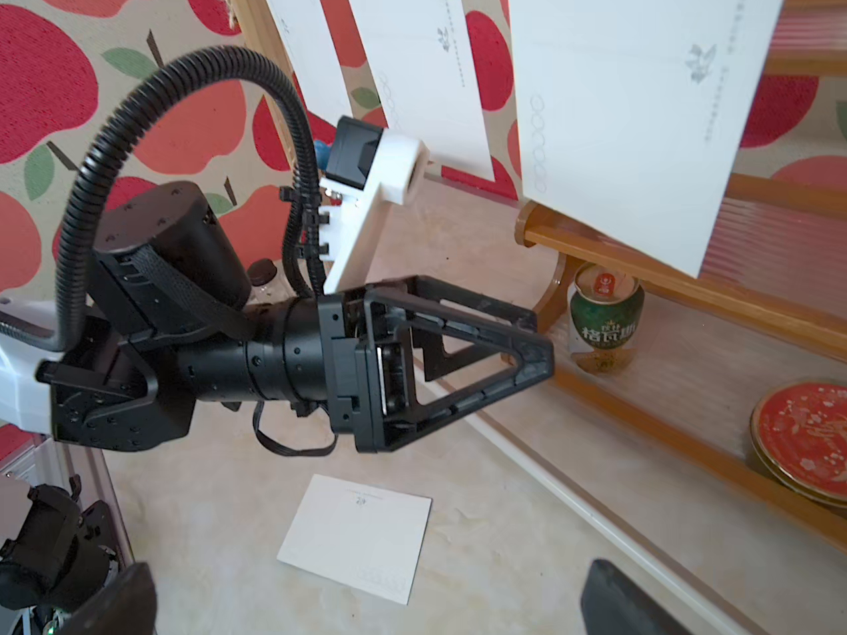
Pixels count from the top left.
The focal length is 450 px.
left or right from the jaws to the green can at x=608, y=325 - right
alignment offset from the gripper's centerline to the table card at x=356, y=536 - left 1.1 centimetres and down 28.7 centimetres
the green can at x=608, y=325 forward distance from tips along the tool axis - 31.5 centimetres
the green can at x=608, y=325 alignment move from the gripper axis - right 22.4 centimetres and down 9.2 centimetres
